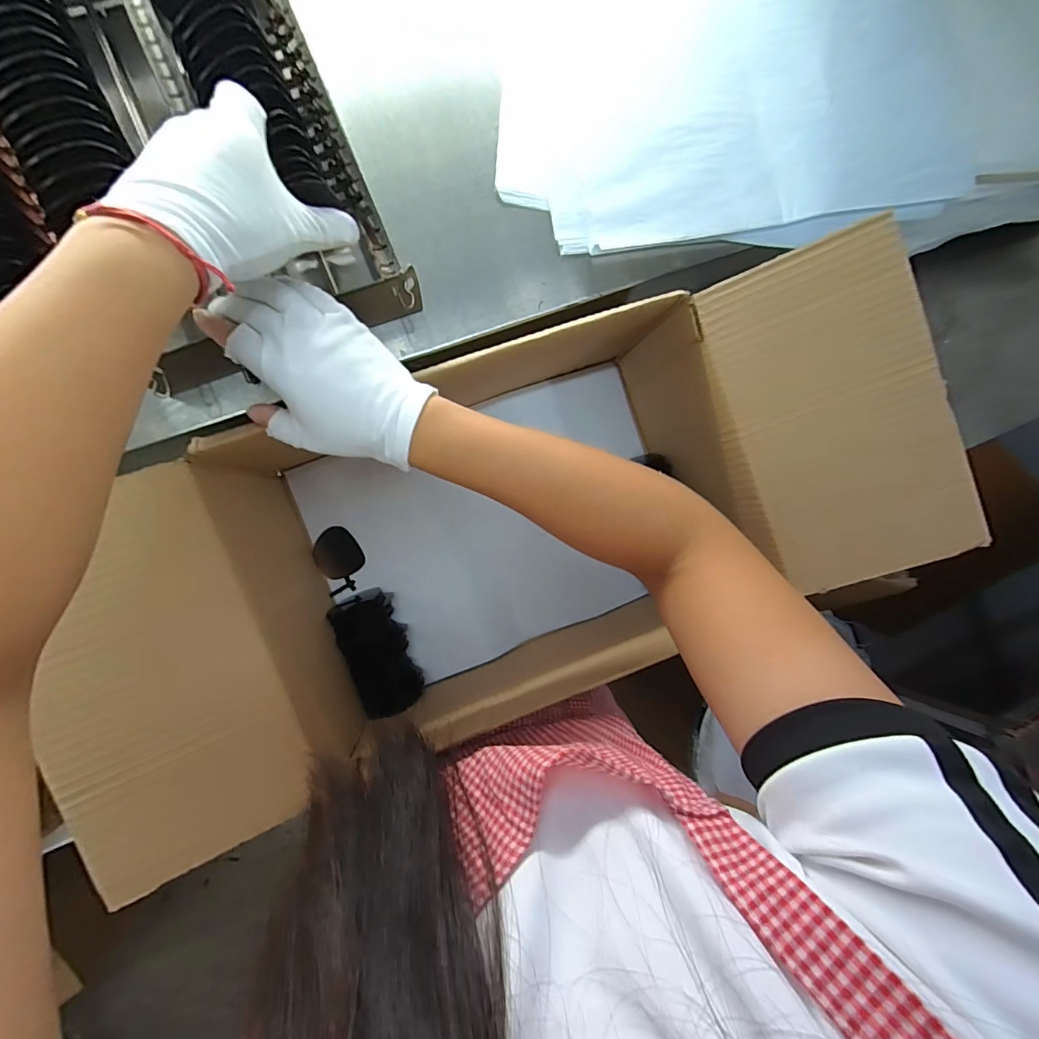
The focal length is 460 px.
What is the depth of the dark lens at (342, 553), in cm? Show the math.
Opposite edges: (322, 532), (353, 575)
Physical size ≈ 5.7 cm
Size in pixels = sqrt((353 - 322)^2 + (575 - 532)^2) = 53 px
Distance from the camera = focal length * physical size / size in pixels = 460 * 5.7 / 53 = 49.5 cm
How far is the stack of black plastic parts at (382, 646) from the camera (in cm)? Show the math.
Opposite edges: (353, 595), (403, 712)
Physical size ≈ 13.3 cm
Size in pixels = sqrt((403 - 353)^2 + (712 - 595)^2) = 127 px
Distance from the camera = focal length * physical size / size in pixels = 460 * 13.3 / 127 = 48.2 cm
